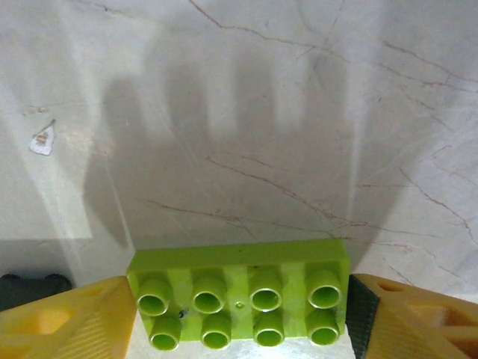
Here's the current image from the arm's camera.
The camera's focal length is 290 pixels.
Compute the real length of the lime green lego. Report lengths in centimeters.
Approximately 6.0 cm.

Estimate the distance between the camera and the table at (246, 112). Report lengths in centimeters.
Approximately 7.2 cm.

